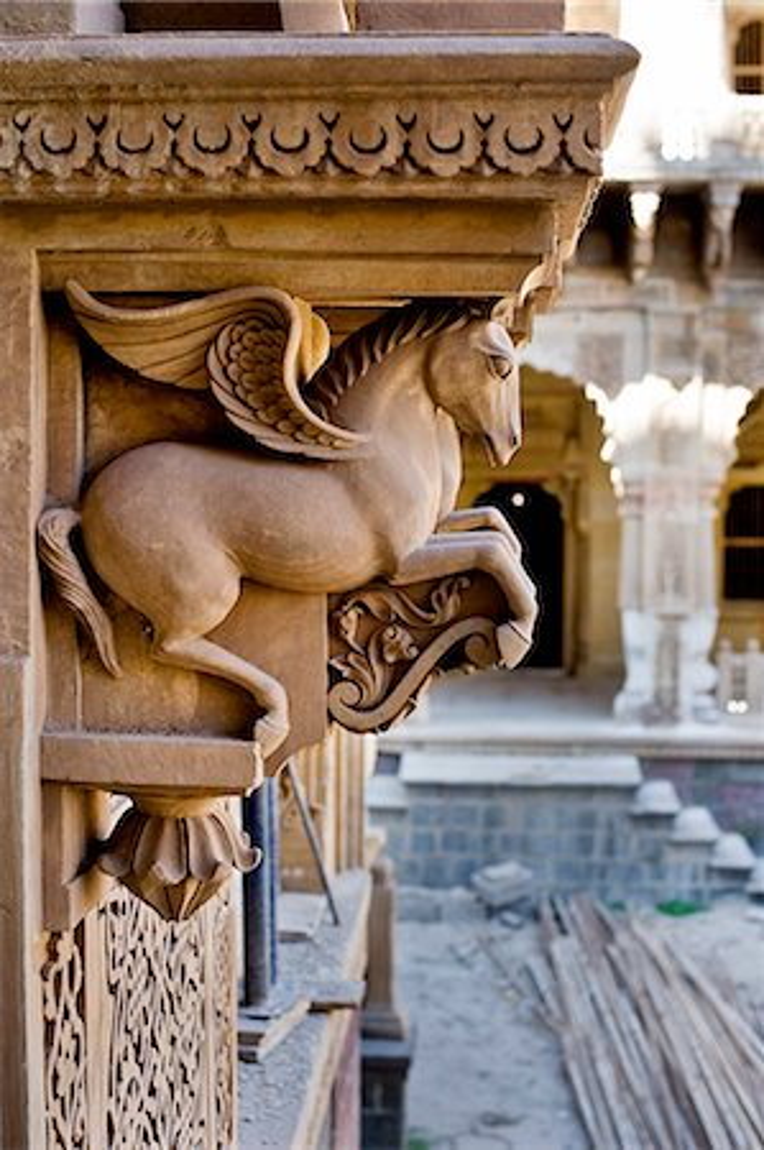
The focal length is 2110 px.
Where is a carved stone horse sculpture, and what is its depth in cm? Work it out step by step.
Pixel: (305, 479)
Opposite edges: (44, 555), (514, 397)
Apparent span = √((514 − 44)² + (555 − 397)²) = 496 px
Physical span ≈ 102.9 cm
Distance = focal length × physical span / apparent span = 2110 × 102.9 / 496 = 437.7 cm
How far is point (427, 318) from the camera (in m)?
4.419
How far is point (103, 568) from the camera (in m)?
4.377
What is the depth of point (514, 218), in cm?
433.3
